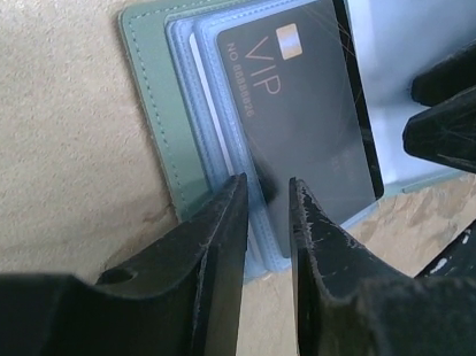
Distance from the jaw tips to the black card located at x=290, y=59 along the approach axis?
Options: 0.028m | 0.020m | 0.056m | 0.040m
0.040m
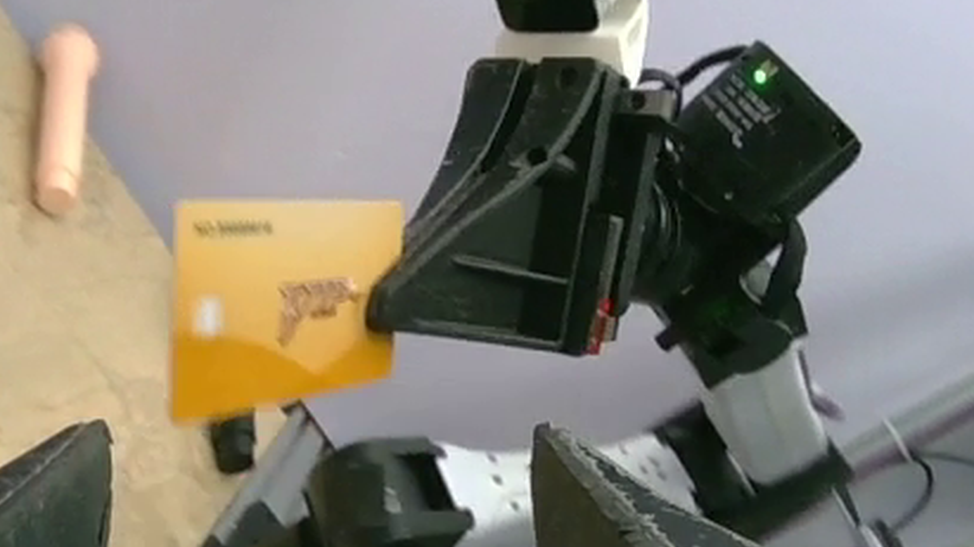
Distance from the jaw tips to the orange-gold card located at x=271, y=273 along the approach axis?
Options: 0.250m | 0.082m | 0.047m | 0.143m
0.082m
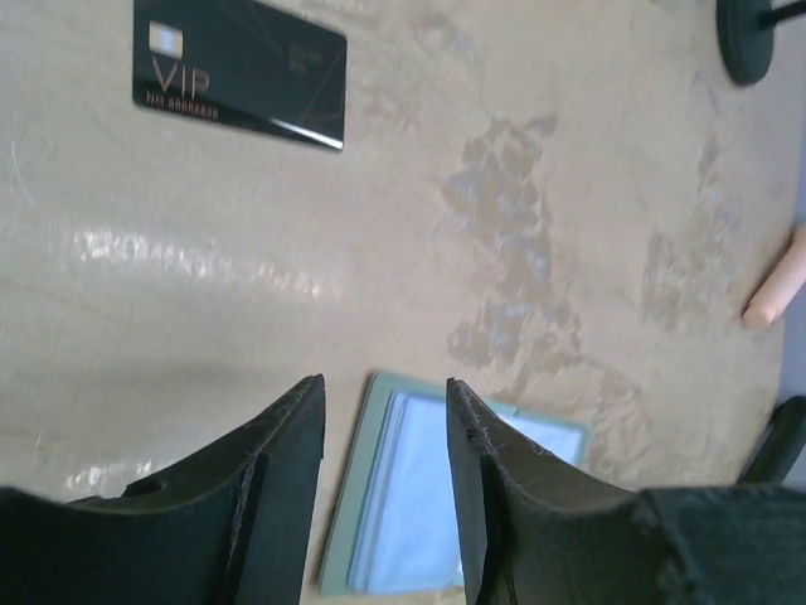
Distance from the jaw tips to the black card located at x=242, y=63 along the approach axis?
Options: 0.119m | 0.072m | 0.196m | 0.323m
0.119m
